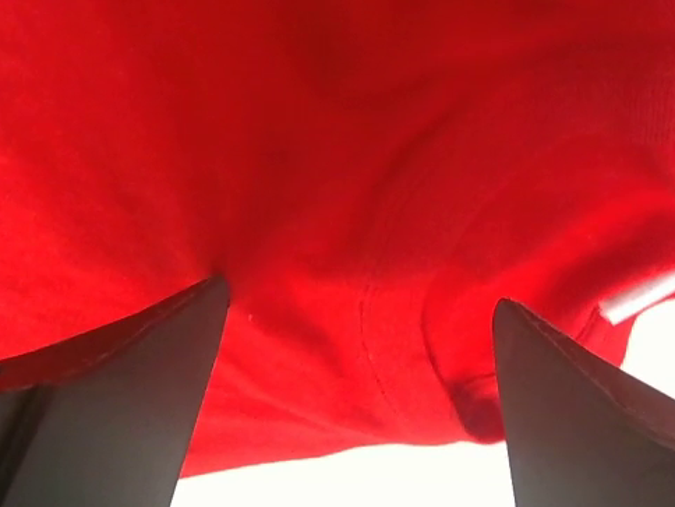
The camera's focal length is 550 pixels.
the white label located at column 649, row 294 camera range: 15.1 cm
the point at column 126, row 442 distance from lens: 9.5 cm
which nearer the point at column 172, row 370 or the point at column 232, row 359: the point at column 172, row 370
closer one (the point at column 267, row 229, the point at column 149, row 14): the point at column 149, row 14
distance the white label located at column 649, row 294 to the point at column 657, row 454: 9.8 cm
